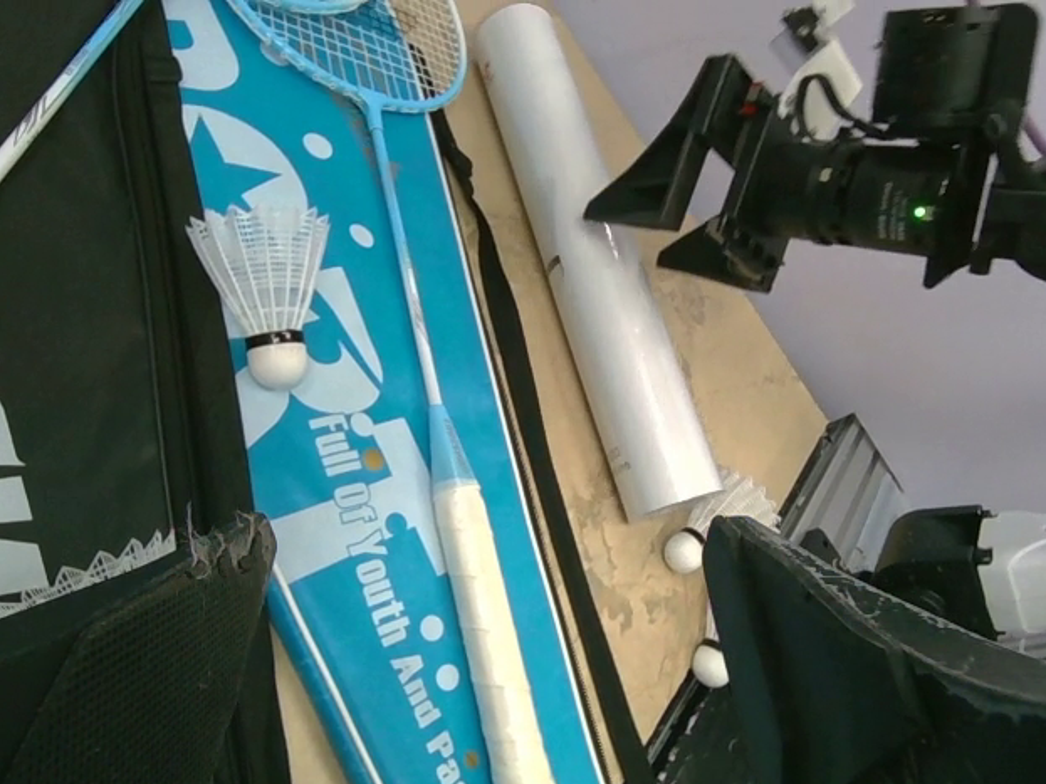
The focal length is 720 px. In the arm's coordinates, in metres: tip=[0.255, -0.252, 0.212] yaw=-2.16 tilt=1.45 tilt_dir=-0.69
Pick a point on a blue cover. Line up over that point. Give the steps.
Blue cover: at (360, 595)
Going straight down, the gripper lands at: (215, 695)
Error right in the picture: about 0.052 m
Error up in the picture: about 0.049 m
Picture right, in the arm's axes = (cos(yaw), sin(yaw)) = (cos(-2.16), sin(-2.16)) = (-0.556, -0.831)
Picture up, in the arm's axes = (-sin(yaw), cos(yaw)) = (0.831, -0.556)
Move = error right * picture right + error up * picture up = 0.052 * (-0.556, -0.831) + 0.049 * (0.831, -0.556) = (0.012, -0.070) m
Goal = tip + move = (0.255, -0.252) + (0.012, -0.070) = (0.267, -0.322) m
Distance to move = sqrt(0.012^2 + (-0.070)^2) = 0.071 m
Lined up already (within 0.02 m)? 0.071 >= 0.02, so no
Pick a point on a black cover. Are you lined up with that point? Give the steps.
Black cover: at (52, 444)
Going straight down, the gripper lands at: (215, 695)
Error right in the picture: about -0.082 m
Error up in the picture: about 0.080 m
Picture right, in the arm's axes = (cos(yaw), sin(yaw)) = (cos(-2.16), sin(-2.16)) = (-0.556, -0.831)
Picture up, in the arm's axes = (-sin(yaw), cos(yaw)) = (0.831, -0.556)
Move = error right * picture right + error up * picture up = -0.082 * (-0.556, -0.831) + 0.080 * (0.831, -0.556) = (0.112, 0.024) m
Goal = tip + move = (0.255, -0.252) + (0.112, 0.024) = (0.367, -0.228) m
Distance to move = sqrt(0.112^2 + 0.024^2) = 0.115 m
Lined up (within 0.02 m)? 0.115 >= 0.02, so no
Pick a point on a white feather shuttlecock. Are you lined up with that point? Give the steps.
White feather shuttlecock: at (261, 244)
Going straight down, the gripper lands at: (215, 695)
Error right in the picture: about -0.038 m (measured parallel to the ground, though from here the point appears right of the landing spot)
Error up in the picture: about 0.184 m
Picture right, in the arm's axes = (cos(yaw), sin(yaw)) = (cos(-2.16), sin(-2.16)) = (-0.556, -0.831)
Picture up, in the arm's axes = (-sin(yaw), cos(yaw)) = (0.831, -0.556)
Move = error right * picture right + error up * picture up = -0.038 * (-0.556, -0.831) + 0.184 * (0.831, -0.556) = (0.174, -0.071) m
Goal = tip + move = (0.255, -0.252) + (0.174, -0.071) = (0.429, -0.323) m
Distance to move = sqrt(0.174^2 + (-0.071)^2) = 0.188 m
Lined up (within 0.02 m)? 0.188 >= 0.02, so no
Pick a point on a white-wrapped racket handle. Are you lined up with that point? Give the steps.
White-wrapped racket handle: at (523, 764)
Going straight down, the gripper lands at: (215, 695)
Error right in the picture: about 0.135 m
Error up in the picture: about -0.015 m
Picture right, in the arm's axes = (cos(yaw), sin(yaw)) = (cos(-2.16), sin(-2.16)) = (-0.556, -0.831)
Picture up, in the arm's axes = (-sin(yaw), cos(yaw)) = (0.831, -0.556)
Move = error right * picture right + error up * picture up = 0.135 * (-0.556, -0.831) + (-0.015) * (0.831, -0.556) = (-0.088, -0.104) m
Goal = tip + move = (0.255, -0.252) + (-0.088, -0.104) = (0.167, -0.356) m
Distance to move = sqrt((-0.088)^2 + (-0.104)^2) = 0.136 m
Lined up (within 0.02 m)? 0.136 >= 0.02, so no
